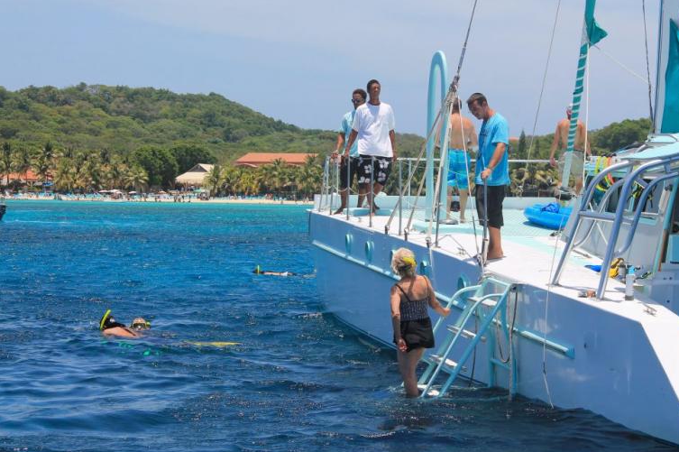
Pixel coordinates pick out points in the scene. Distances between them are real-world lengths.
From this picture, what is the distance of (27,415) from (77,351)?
12.3 feet

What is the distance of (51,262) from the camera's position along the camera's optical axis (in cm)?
3209

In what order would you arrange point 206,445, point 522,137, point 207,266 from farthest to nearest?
point 207,266 → point 522,137 → point 206,445

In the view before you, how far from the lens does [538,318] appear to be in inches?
322

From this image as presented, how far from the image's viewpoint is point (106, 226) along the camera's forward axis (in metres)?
72.1

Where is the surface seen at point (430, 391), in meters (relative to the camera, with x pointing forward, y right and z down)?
(9.29, 0.87, 1.58)

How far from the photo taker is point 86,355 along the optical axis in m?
12.7

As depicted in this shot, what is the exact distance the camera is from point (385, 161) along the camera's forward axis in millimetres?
13784

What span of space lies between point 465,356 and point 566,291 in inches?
49.0

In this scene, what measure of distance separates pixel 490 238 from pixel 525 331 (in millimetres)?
1380

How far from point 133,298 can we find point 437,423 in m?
13.3

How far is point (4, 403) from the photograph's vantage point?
32.2 feet

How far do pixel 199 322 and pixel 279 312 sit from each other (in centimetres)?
204

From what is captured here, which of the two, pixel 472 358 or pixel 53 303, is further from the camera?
pixel 53 303

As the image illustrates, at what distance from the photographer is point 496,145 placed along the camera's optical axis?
946cm

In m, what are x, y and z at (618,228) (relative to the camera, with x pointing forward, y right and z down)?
(7.12, 2.05, 0.02)

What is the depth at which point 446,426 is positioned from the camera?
824cm

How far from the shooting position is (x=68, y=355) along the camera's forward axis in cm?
1269

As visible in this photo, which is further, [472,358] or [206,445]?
[472,358]

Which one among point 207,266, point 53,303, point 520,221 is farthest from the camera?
point 207,266

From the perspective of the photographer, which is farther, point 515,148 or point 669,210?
point 515,148

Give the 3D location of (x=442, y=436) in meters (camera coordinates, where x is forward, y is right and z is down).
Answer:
(7.94, 0.84, 1.72)

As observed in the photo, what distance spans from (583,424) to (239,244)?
4089 centimetres
